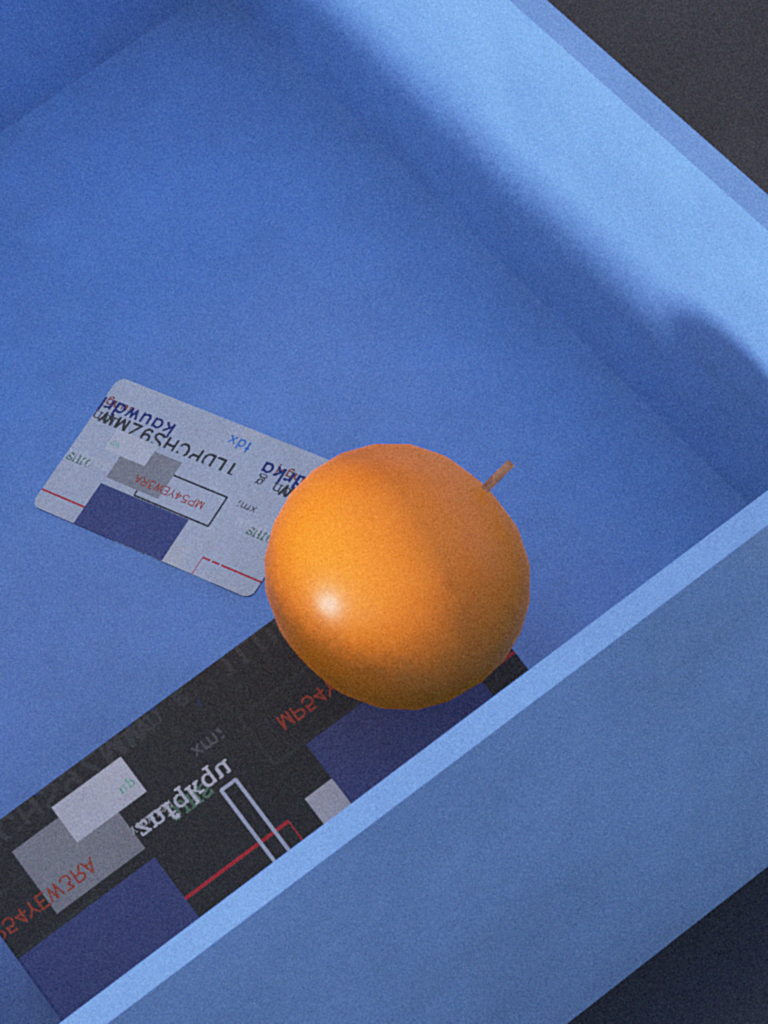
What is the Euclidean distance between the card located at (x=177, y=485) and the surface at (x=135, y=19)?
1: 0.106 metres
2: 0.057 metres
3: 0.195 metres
3
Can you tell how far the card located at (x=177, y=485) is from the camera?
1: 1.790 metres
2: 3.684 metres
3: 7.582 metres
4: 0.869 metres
4
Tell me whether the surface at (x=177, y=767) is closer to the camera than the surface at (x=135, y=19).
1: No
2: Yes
2
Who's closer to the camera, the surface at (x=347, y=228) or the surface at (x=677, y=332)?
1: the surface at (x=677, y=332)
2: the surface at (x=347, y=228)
1
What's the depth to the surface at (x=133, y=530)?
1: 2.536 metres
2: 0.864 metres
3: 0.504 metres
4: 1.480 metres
2
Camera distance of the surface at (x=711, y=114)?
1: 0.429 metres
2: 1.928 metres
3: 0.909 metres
3
